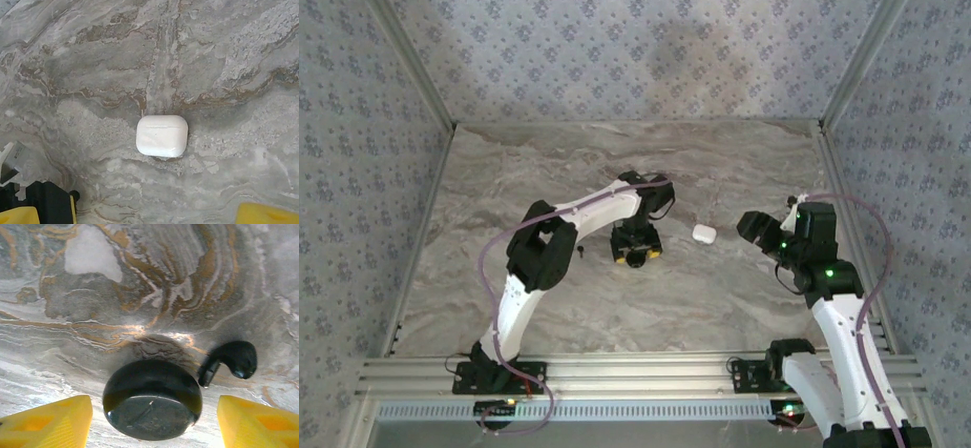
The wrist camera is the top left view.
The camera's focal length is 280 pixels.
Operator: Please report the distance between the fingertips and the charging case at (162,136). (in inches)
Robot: approx. 7.9 inches
